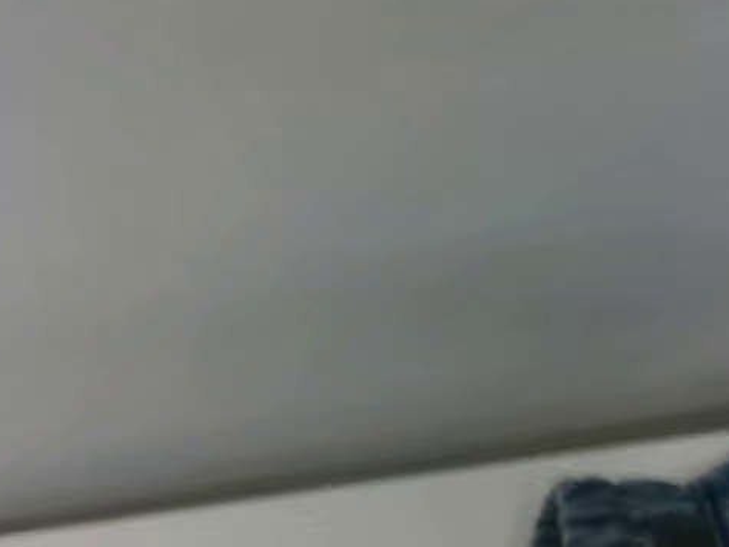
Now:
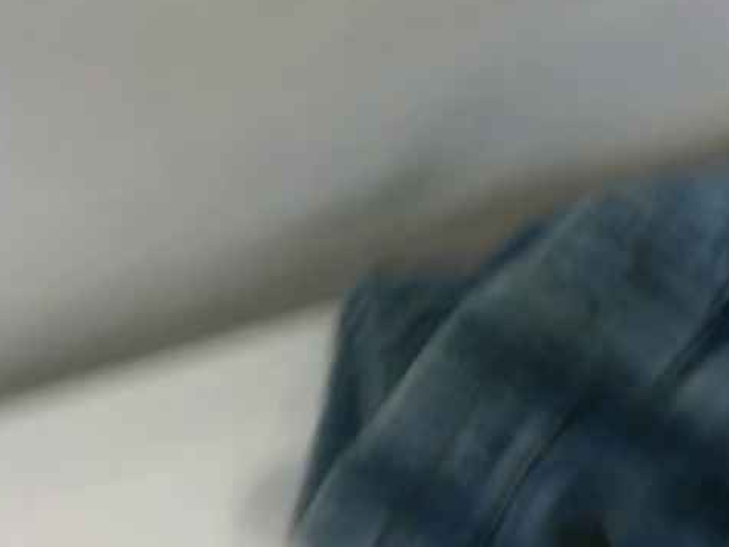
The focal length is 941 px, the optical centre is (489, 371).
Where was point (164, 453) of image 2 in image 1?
out of view
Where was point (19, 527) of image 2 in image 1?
out of view
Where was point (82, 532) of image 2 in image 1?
out of view
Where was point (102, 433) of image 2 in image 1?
out of view
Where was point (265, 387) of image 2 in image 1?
out of view
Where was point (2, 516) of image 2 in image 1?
out of view
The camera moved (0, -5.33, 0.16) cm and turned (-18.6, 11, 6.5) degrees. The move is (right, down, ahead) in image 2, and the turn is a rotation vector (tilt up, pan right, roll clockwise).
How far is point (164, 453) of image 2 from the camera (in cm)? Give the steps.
Same point in image 1: out of view, so can't triangulate
Depth by eye ≈ 36.2 cm
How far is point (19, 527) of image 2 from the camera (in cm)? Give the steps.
Same point in image 1: out of view, so can't triangulate
Depth by eye ≈ 34.4 cm
